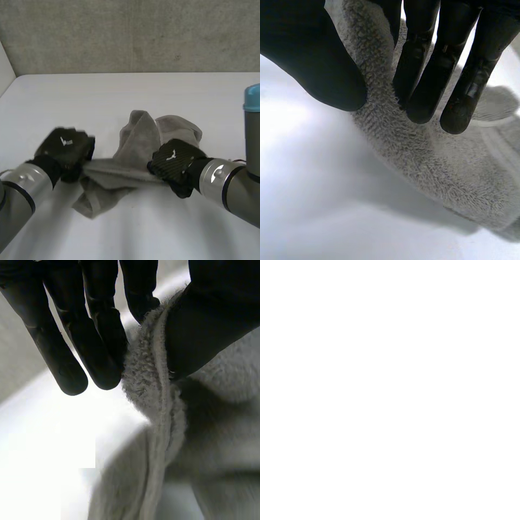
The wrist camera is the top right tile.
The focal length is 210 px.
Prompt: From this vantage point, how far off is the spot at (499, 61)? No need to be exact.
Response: 62cm

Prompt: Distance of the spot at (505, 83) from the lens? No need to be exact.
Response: 56cm

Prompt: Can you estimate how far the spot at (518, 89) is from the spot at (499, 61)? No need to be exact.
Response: 10cm

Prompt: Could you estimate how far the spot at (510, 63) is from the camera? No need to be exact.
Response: 64cm

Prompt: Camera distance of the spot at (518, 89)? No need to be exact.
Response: 58cm

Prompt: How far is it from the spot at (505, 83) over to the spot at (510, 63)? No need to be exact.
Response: 13cm

